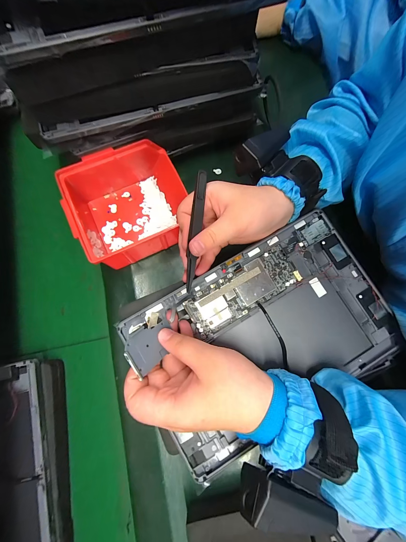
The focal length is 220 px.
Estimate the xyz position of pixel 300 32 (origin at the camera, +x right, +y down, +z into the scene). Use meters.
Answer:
(0.147, -0.362, 0.327)

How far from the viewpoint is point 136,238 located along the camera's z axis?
29.7 cm

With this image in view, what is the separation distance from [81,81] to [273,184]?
0.674 feet

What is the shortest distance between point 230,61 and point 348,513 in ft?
1.32

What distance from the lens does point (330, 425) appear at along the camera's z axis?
151 millimetres

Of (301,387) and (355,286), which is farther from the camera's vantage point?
(355,286)

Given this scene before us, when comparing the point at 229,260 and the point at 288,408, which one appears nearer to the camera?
the point at 288,408

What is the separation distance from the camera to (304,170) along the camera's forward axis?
219mm

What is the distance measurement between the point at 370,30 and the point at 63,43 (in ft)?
1.33

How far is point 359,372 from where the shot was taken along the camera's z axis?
0.22 meters

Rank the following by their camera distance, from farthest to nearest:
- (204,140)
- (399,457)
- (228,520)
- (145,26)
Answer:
(204,140)
(228,520)
(145,26)
(399,457)

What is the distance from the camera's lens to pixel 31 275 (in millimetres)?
309

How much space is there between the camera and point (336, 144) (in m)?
0.23

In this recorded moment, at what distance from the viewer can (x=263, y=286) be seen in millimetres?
231

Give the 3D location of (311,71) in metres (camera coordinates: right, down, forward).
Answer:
(0.185, -0.340, 0.367)

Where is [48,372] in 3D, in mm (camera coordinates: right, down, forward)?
(-188, 123, 261)

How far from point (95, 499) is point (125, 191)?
390mm

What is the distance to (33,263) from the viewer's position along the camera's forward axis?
0.31 metres

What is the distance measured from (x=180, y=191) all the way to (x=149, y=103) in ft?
0.32

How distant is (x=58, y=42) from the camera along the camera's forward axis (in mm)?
169

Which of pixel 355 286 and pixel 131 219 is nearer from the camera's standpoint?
pixel 355 286

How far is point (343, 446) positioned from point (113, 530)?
0.28m

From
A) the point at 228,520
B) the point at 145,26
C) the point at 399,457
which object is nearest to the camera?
the point at 399,457
